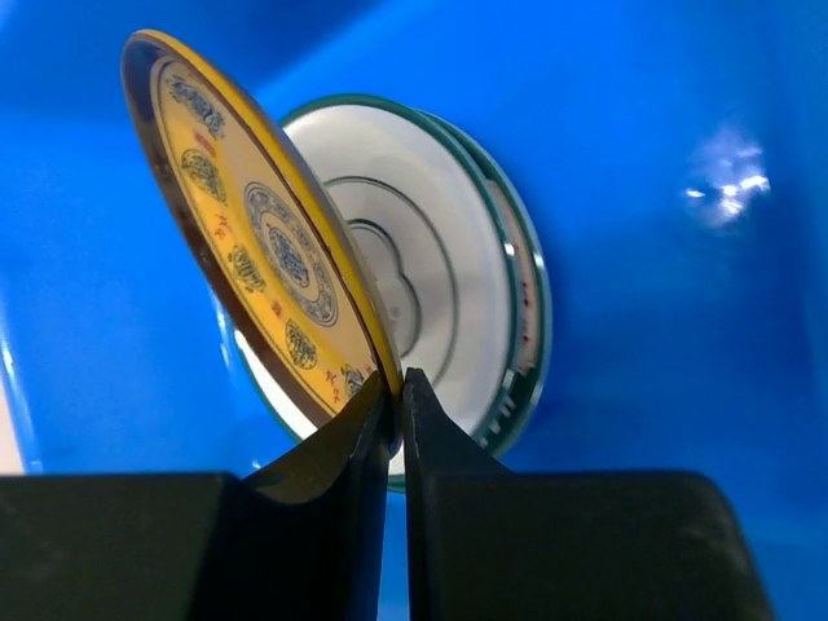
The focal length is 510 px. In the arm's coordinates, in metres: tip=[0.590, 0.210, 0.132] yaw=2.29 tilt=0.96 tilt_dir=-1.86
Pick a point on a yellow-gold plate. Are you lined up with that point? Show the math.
Yellow-gold plate: pixel (268, 238)
Spot straight below the gripper: (490, 352)
Gap right in the picture ≈ -0.058 m
Gap up in the picture ≈ 0.043 m
Picture right, in the arm's axes = (cos(yaw), sin(yaw)) = (cos(2.29), sin(2.29)) = (-0.659, 0.752)
Picture up, in the arm's axes = (-sin(yaw), cos(yaw)) = (-0.752, -0.659)
Move = gap right × picture right + gap up × picture up = -0.058 × (-0.659, 0.752) + 0.043 × (-0.752, -0.659) = (0.006, -0.072) m
Target = tip + move = (0.590, 0.210) + (0.006, -0.072) = (0.596, 0.138) m
Length of the move = √(0.006² + (-0.072)²) = 0.072 m
Lined up (within 0.02 m)? 0.072 ≥ 0.02, so no
